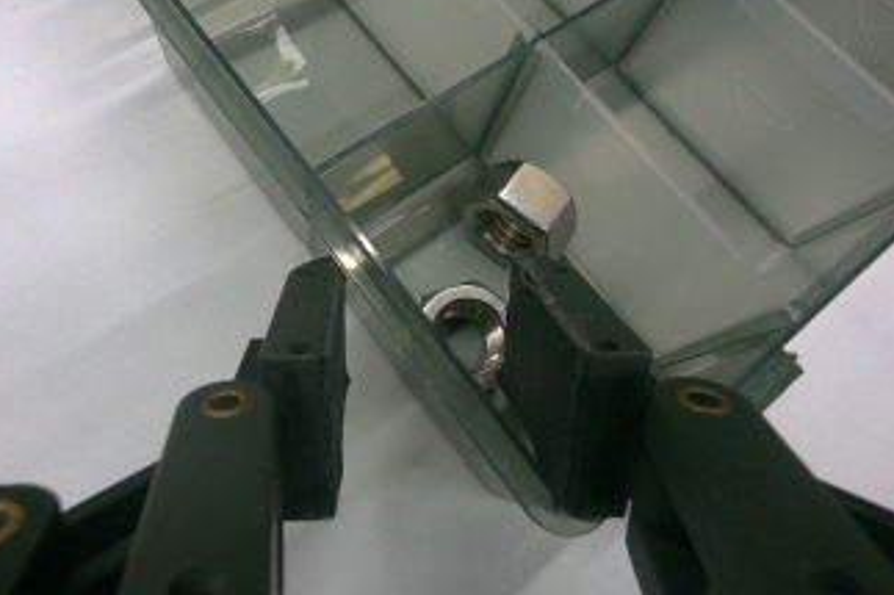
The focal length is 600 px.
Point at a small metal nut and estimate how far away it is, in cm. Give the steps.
Pixel: (518, 206)
Edge pixels: (465, 206), (573, 212)
Size in pixels = √((573 - 465)² + (212 - 206)²) = 108 px
True size ≈ 2.2 cm
Depth = focal length · true size / size in pixels = 600 · 2.2 / 108 = 12.2 cm
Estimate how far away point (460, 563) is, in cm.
11.5
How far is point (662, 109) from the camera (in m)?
0.152
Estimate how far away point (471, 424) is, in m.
0.085
